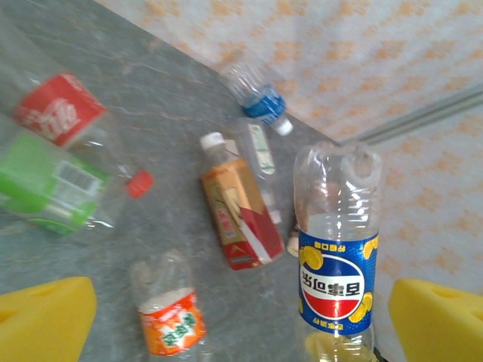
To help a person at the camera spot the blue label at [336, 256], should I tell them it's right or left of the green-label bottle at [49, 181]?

right

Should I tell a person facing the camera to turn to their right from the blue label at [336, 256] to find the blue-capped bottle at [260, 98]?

yes

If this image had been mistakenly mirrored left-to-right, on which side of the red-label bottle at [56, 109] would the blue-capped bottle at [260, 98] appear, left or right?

left

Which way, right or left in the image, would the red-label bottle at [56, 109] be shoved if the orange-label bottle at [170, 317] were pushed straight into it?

left

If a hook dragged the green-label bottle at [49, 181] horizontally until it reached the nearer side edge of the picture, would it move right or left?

left

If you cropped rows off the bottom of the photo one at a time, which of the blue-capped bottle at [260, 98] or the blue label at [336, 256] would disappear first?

the blue label

